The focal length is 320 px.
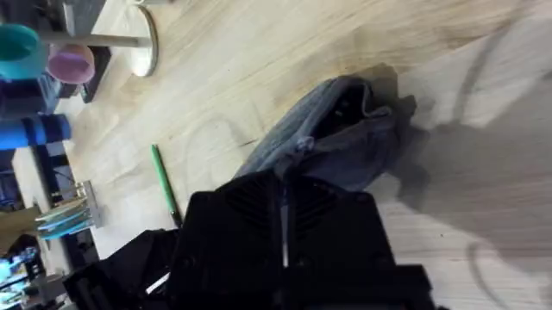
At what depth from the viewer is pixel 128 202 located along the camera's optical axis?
0.653 metres

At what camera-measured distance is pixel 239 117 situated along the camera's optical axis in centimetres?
35.5

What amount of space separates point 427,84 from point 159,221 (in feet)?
1.652

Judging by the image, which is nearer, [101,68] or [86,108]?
[101,68]

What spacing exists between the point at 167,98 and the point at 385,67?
0.330m

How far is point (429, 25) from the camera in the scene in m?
0.206

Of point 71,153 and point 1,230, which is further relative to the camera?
point 1,230

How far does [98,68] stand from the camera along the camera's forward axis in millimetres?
587

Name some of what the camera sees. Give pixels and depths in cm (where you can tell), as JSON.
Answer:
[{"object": "green pen", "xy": [166, 186], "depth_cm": 50.5}, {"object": "bag", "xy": [345, 141]}]

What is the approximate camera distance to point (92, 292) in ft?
0.869

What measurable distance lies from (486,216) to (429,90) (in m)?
0.091

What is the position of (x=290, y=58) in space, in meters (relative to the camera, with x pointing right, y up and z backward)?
(0.009, 0.085, -0.289)

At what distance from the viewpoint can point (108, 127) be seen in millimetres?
647

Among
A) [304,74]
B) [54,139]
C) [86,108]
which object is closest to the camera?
[304,74]

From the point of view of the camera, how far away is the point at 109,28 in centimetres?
54.1

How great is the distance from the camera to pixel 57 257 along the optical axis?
81.70 inches

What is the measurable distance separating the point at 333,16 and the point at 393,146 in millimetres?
115

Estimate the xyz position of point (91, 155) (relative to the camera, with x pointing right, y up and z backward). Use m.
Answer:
(-0.452, -0.011, -0.758)
